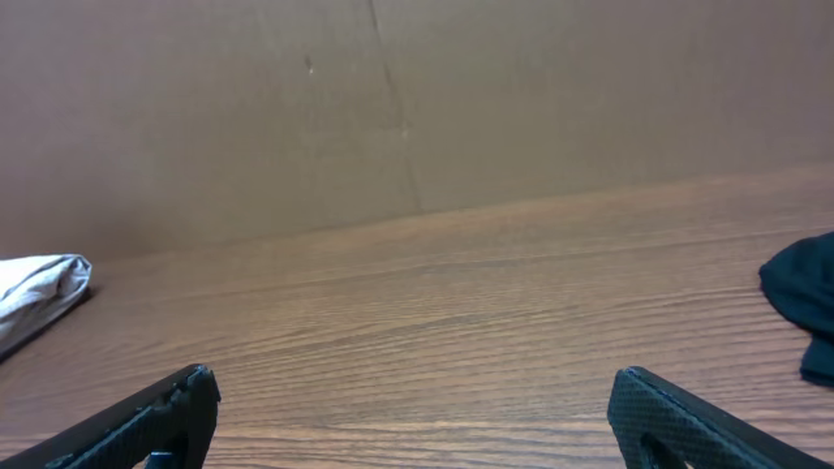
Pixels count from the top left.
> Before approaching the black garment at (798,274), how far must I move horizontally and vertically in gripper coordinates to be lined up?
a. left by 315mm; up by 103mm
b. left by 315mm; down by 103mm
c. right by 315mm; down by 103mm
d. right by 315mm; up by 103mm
c. right by 315mm; down by 103mm
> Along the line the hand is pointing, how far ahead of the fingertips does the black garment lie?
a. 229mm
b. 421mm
a. 229mm
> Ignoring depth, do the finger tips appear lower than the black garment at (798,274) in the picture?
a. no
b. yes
b. yes
